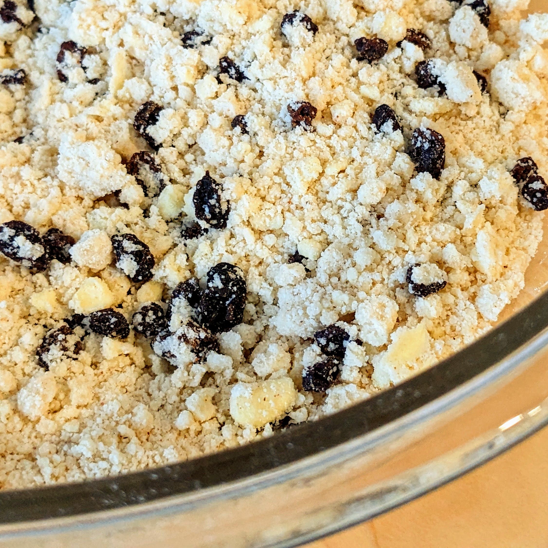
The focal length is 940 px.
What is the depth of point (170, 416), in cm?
15.3
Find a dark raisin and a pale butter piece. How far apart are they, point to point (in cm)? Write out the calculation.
Dark raisin: pixel (221, 299), depth ≈ 16.1 cm
Pale butter piece: pixel (261, 401), depth ≈ 14.9 cm
Gap across the image ≈ 1.7 cm
Depth gap = 16.1 - 14.9 = 1.2 cm
Straight-line distance = √(gap across the image² + depth gap²) = √(1.7² + 1.2²) = 2.1 cm
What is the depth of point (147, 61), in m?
0.18
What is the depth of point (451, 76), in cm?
17.4
